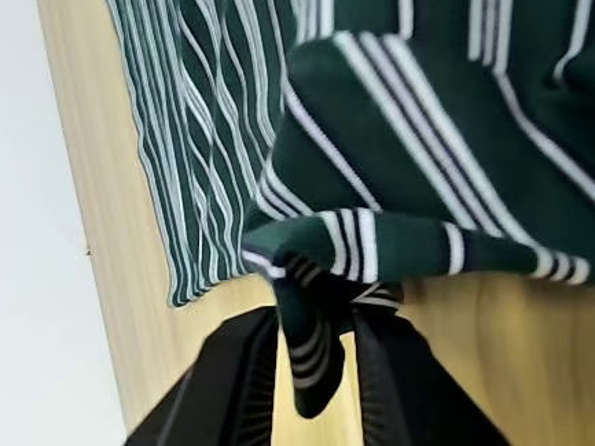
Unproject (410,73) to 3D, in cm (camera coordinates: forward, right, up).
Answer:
(10.5, 2.7, 3.5)

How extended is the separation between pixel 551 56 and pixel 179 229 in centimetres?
26.8

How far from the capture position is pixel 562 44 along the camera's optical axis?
95mm

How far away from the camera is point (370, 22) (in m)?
0.108

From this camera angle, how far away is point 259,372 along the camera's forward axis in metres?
0.071

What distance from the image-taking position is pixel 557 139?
9.7cm

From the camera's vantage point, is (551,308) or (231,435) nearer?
(231,435)

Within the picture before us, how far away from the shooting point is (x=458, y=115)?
10.2cm

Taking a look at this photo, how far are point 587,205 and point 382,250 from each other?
0.158 feet

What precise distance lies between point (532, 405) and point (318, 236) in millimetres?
75

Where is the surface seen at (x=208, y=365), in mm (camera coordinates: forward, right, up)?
(67, -15, -24)

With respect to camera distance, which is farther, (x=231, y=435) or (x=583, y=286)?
(x=583, y=286)

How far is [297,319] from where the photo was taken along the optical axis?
0.275 feet

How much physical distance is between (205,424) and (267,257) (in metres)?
0.036

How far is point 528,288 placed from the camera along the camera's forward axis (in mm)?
102

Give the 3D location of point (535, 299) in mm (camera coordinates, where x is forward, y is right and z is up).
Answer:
(101, 59, -19)

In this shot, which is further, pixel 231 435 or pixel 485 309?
pixel 485 309

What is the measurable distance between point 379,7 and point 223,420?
0.099m

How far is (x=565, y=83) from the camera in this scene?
0.315 ft

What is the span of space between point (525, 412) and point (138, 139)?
0.364 meters

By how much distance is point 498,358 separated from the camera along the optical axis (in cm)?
10.9
